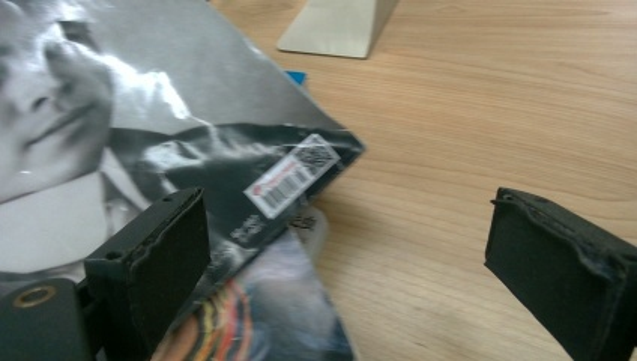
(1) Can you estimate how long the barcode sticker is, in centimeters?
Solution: Approximately 3.8 cm.
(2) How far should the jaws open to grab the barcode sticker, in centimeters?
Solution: Approximately 1.5 cm.
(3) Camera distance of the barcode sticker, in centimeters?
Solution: 13.2 cm, roughly.
